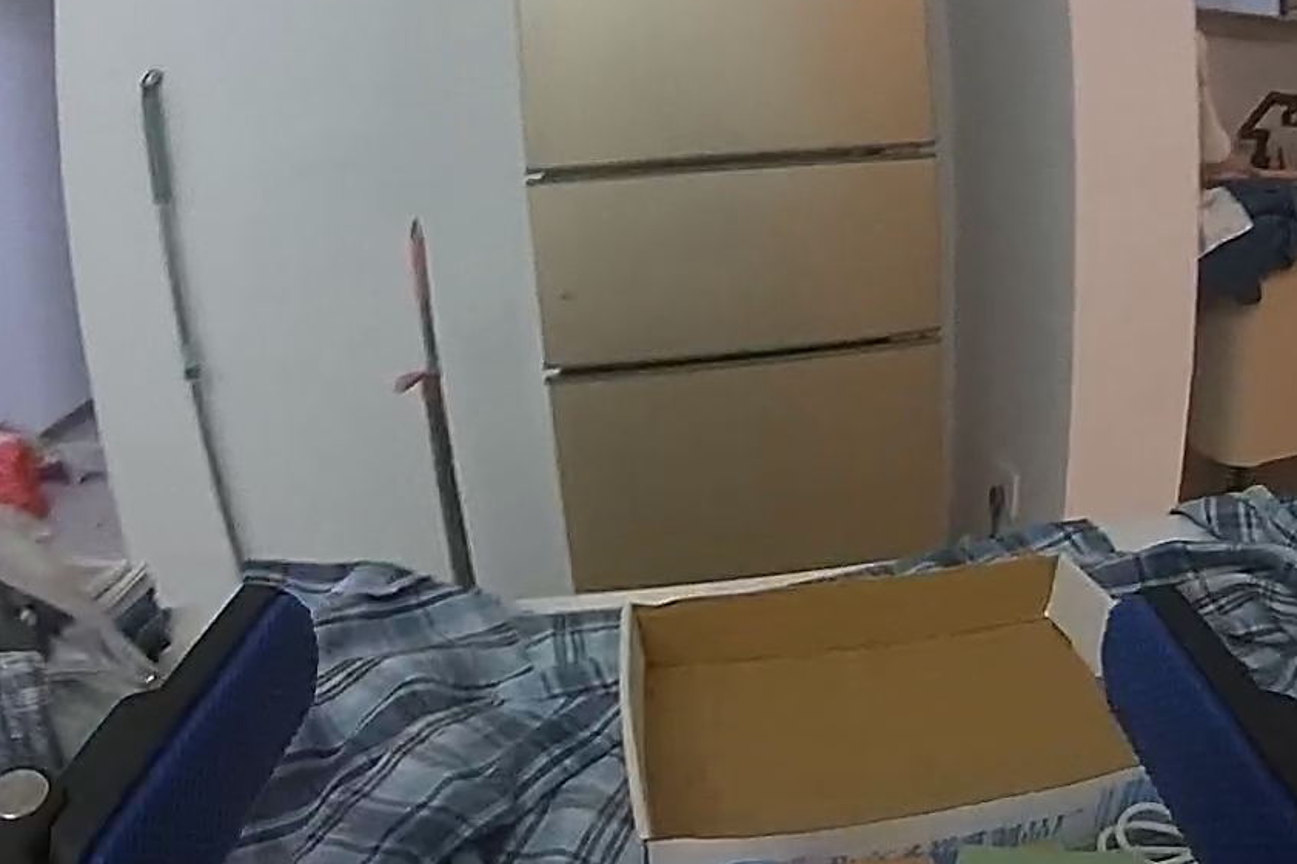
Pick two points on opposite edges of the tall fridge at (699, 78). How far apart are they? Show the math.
True size ~ 51.2 cm
Endpoints: (523, 92), (926, 61)
Size in the image = sqrt((926 - 523)**2 + (92 - 61)**2) = 404 px
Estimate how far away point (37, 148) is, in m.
2.931
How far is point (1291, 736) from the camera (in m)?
0.071
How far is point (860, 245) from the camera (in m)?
1.205
